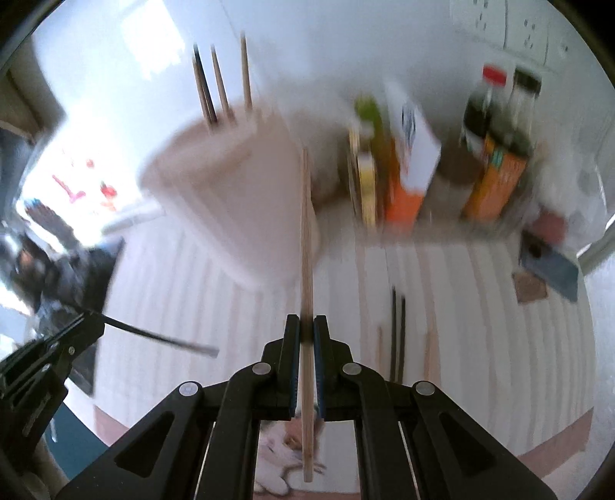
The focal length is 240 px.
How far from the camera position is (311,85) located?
0.253 m

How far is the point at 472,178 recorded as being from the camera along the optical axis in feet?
0.735

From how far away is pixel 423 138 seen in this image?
0.181m

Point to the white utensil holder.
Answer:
(246, 200)

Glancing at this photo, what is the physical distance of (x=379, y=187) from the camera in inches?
11.23

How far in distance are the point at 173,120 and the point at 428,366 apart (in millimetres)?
463

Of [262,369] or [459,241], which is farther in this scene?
[459,241]

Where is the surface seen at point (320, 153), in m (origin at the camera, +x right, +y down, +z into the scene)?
(0.020, -0.151, 0.334)

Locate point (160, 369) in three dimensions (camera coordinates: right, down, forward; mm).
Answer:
(-227, 178, 283)

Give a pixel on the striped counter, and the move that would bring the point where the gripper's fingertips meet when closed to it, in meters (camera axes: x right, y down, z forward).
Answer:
(481, 292), offset (0.234, 0.016, 0.126)

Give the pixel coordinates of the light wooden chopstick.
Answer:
[306,246]

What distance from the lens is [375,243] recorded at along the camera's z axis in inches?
12.76

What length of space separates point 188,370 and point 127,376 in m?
0.151

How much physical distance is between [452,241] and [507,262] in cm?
10.1

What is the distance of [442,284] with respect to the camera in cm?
27.6

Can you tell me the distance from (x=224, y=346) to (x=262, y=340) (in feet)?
0.185

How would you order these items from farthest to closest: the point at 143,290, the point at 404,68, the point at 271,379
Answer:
the point at 143,290, the point at 404,68, the point at 271,379

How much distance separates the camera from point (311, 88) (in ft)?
0.843

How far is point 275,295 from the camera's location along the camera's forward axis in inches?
12.23

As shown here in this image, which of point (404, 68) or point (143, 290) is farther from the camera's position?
point (143, 290)
